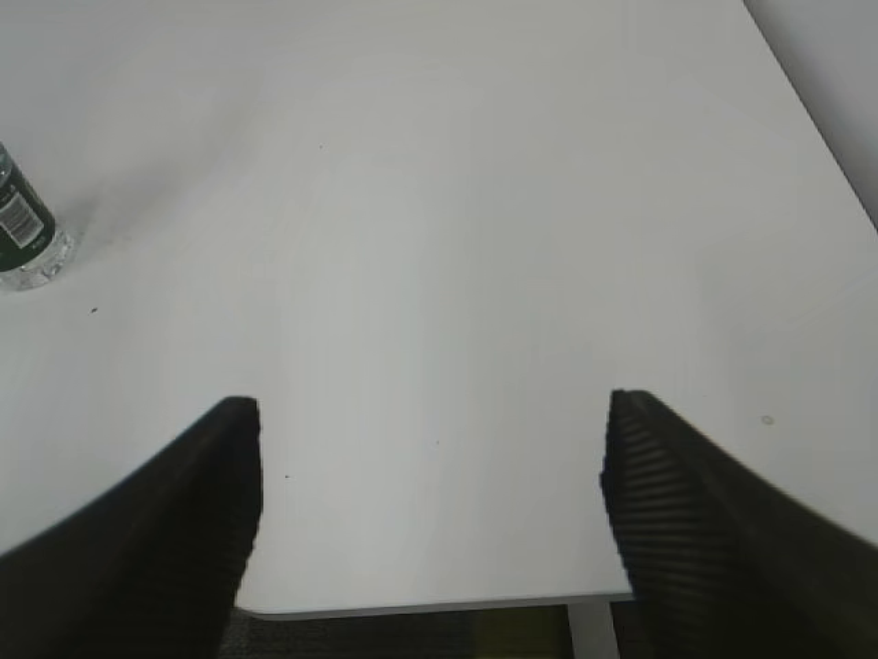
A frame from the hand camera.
- forward gripper travel left to the bottle at (x=34, y=246): 30.9 centimeters
- the bottle at (x=34, y=246) horizontal side vs hand: left
